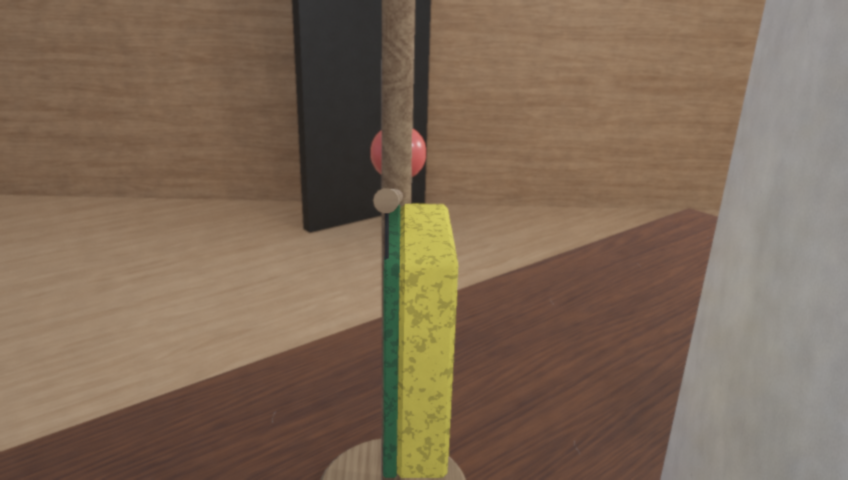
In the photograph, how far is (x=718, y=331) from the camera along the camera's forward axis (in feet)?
1.019

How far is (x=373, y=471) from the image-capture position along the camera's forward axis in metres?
0.500

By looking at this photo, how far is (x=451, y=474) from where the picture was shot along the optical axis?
1.639 ft

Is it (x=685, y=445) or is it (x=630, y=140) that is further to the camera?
(x=630, y=140)

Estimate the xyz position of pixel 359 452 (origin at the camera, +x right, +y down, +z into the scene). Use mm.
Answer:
(-54, 177, 520)

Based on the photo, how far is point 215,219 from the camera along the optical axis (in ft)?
9.292

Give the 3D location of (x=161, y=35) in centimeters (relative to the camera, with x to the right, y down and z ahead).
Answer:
(-117.5, -91.6, 279.0)

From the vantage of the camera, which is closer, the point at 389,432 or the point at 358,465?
the point at 389,432

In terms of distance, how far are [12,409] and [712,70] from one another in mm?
2967

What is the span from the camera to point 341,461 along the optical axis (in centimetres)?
51.0

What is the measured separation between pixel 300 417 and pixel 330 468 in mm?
90

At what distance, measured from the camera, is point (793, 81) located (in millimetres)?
243

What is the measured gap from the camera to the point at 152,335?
6.249ft

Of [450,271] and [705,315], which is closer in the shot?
[450,271]

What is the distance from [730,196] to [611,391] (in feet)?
1.169

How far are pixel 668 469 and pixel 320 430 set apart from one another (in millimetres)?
303

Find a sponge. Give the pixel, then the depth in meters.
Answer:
[418, 341], 0.244 meters

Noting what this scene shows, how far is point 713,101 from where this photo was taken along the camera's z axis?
115.62 inches
